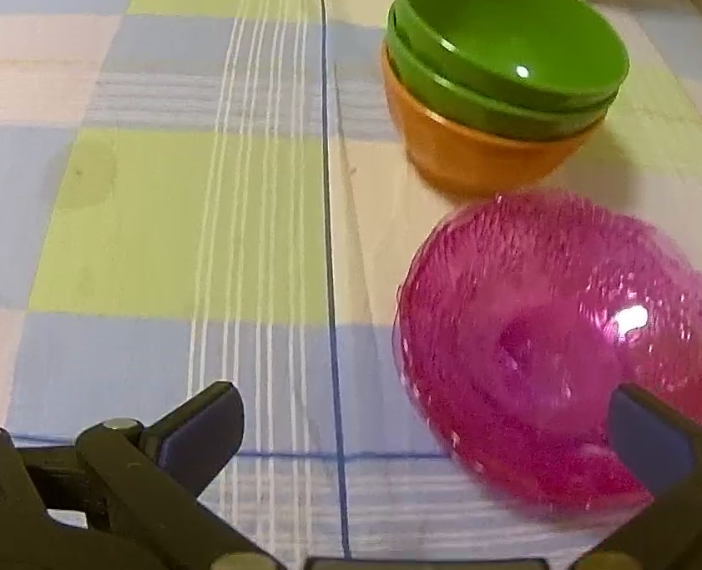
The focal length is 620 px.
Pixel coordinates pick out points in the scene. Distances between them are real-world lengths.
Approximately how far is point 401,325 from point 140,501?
0.224m

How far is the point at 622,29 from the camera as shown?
56.5cm

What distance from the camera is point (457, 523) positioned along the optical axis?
0.942 feet

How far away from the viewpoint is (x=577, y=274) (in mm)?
349

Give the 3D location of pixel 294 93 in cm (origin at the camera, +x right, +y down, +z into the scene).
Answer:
(-4.4, -14.1, 45.1)

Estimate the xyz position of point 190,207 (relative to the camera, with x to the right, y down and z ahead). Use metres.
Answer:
(-0.101, -0.047, 0.380)

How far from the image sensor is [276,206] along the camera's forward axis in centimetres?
38.9

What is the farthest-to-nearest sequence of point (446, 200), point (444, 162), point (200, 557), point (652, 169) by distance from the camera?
1. point (652, 169)
2. point (446, 200)
3. point (444, 162)
4. point (200, 557)

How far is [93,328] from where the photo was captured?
32.5cm

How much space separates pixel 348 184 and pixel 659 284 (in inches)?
8.07

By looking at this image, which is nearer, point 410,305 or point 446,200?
point 410,305

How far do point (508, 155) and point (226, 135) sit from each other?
19.5 centimetres

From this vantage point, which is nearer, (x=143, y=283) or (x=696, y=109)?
(x=143, y=283)

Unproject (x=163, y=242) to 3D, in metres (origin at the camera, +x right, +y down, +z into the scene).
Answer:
(-0.113, -0.024, 0.363)

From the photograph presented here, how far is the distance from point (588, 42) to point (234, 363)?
298mm

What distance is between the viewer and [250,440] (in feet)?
0.993

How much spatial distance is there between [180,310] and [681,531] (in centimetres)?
30.6

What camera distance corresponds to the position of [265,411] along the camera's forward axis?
312 mm

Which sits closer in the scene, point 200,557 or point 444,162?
point 200,557

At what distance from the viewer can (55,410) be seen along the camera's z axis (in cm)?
29.5

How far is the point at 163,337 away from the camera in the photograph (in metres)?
0.328

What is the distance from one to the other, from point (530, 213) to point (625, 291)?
73mm

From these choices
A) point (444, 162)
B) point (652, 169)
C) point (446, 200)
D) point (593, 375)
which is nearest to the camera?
point (593, 375)
